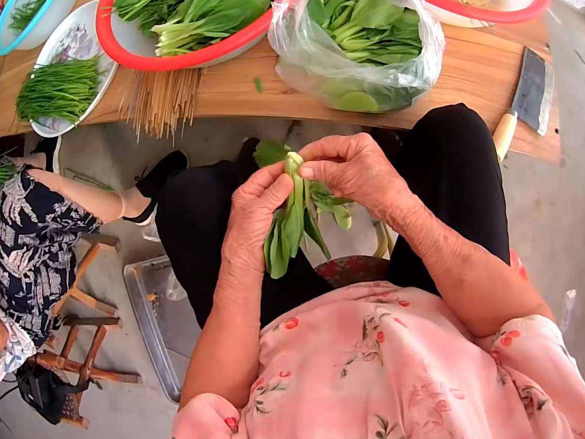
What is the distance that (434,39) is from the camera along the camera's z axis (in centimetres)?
29.2

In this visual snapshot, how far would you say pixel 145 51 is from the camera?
17.74 inches

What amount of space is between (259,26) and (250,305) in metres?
0.36

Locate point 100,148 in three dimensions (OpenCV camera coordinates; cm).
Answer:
(-62.4, -23.4, 87.0)

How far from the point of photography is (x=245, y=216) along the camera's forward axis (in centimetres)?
33.4

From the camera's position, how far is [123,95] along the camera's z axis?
542 millimetres

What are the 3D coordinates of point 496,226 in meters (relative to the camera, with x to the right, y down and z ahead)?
(0.229, 0.006, 0.303)

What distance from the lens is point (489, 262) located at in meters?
0.27

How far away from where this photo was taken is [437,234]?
281mm

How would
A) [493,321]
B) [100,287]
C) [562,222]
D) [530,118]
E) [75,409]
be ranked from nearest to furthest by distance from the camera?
[493,321]
[530,118]
[75,409]
[562,222]
[100,287]

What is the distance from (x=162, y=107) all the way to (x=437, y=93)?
470 mm

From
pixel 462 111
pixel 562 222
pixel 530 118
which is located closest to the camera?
pixel 462 111

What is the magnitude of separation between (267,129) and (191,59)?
1.277 feet

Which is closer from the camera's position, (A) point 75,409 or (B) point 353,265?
(B) point 353,265

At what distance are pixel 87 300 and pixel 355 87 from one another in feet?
3.19

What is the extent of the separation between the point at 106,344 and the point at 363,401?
99.5 cm

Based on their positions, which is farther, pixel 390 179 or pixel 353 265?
pixel 353 265

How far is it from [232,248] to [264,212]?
2.00 inches

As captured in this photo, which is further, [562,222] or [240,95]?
[562,222]

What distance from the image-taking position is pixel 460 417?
0.16m

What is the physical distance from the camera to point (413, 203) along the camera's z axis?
0.28 metres

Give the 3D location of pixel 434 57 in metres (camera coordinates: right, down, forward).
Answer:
(0.160, -0.189, 0.302)

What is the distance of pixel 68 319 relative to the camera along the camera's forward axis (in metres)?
0.90
